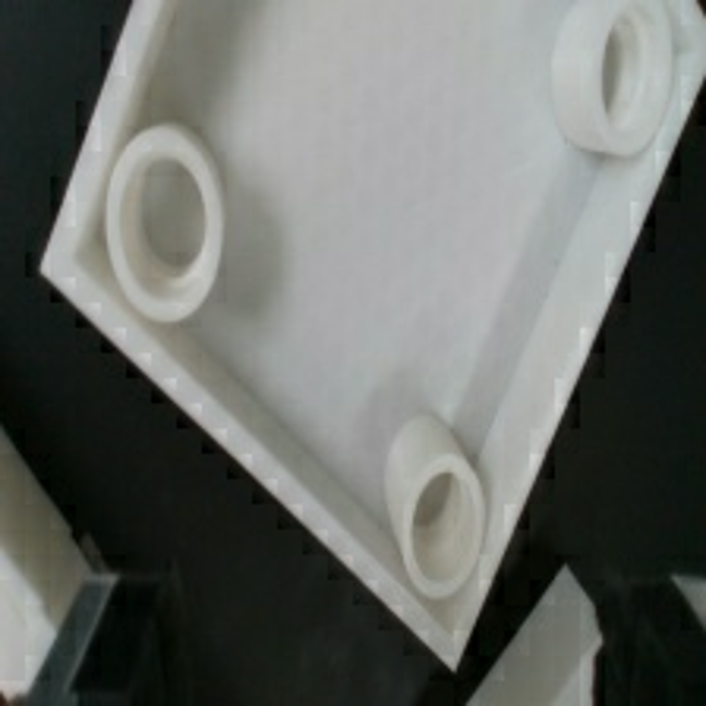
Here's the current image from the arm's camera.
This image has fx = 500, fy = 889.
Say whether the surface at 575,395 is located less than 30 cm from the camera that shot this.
Yes
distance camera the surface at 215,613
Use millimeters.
~196 mm
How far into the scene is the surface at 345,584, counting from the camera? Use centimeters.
~20.6 cm
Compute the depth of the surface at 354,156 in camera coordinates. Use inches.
~7.2 in
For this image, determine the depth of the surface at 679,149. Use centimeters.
~21.4 cm
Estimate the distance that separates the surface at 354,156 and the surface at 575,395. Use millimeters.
~116 mm
